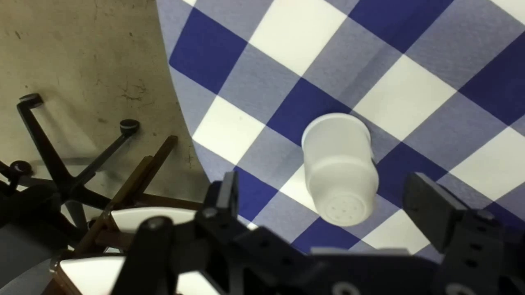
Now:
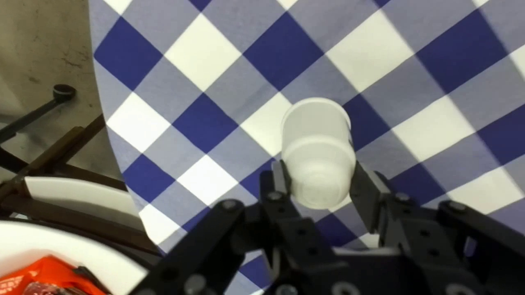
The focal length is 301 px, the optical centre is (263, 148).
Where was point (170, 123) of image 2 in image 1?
[265, 124]
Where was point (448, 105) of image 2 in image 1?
out of view
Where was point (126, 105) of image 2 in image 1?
[211, 112]
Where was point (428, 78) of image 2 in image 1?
out of view
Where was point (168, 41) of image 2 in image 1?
[252, 23]
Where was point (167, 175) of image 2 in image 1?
[268, 186]
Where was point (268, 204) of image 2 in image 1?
on the gripper
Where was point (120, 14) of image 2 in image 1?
[193, 6]
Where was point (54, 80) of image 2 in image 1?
[119, 117]
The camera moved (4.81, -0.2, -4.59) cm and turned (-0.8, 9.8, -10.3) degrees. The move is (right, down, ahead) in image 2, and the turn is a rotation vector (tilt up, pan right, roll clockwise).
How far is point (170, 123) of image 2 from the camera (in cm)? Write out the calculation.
Match in image 1: (265, 124)
Lens distortion: small
Corrected for the turn = (265, 124) rotated by (0.8, -9.8, 10.3) degrees = (218, 116)
Disparity in x = 218 - 170 = 48 px
Pixels from centre = 218 - 263 = -45 px
Depth = (focal length · move right - pixels from centre · move ahead) / disparity = (301 · 4.81 - (-45) · (-4.59)) / 48 = (1447.81 - 206.55) / 48 = 1241.26 / 48 = 25.9 cm
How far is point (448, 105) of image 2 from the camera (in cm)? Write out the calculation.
Match in image 1: out of view, so can't triangulate
Estimated depth ≈ 23.4 cm
